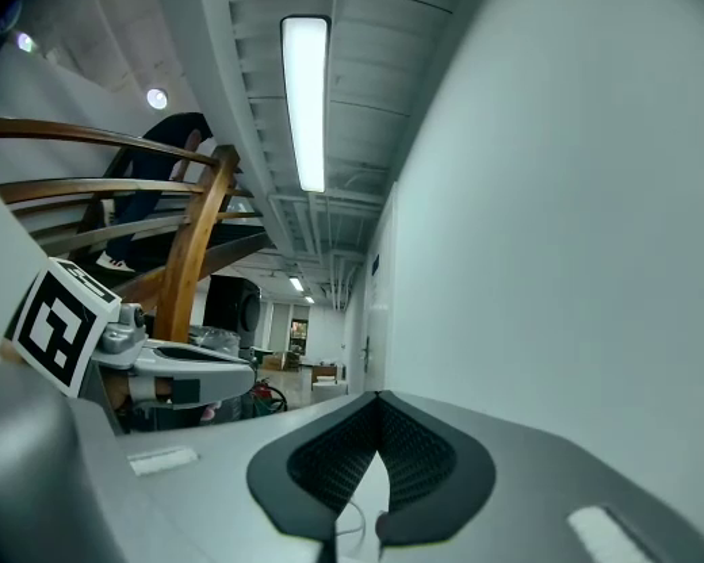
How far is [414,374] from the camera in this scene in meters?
0.656

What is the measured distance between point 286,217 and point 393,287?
1925 millimetres

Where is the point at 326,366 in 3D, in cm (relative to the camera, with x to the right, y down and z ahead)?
(-51.9, 165.5, 387.2)

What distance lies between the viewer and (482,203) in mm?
385

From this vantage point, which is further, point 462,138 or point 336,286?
point 336,286

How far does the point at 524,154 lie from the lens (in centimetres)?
25.9

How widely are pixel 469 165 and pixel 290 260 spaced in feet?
10.226

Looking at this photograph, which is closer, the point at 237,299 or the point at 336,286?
the point at 237,299

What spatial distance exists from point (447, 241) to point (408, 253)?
354 mm

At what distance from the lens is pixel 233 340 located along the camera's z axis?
1.647 metres

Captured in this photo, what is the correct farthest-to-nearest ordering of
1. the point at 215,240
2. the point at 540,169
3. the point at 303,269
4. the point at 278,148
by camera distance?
1. the point at 303,269
2. the point at 215,240
3. the point at 278,148
4. the point at 540,169

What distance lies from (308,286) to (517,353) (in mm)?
3595

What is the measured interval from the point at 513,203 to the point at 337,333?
385.0cm

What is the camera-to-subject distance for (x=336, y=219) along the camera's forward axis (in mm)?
2178

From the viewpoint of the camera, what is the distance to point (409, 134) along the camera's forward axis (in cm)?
105.4

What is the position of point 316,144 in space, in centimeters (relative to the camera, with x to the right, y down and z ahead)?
(-22.9, -81.3, 111.3)

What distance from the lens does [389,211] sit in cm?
136.6

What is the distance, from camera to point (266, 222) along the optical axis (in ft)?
7.338

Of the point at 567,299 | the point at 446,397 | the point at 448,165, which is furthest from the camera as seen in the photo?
the point at 448,165

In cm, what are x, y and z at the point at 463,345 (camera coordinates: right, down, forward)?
(24.9, 14.4, 40.5)

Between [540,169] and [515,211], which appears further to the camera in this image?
[515,211]

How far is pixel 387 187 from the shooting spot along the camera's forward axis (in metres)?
1.562

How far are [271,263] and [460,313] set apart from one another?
11.221ft
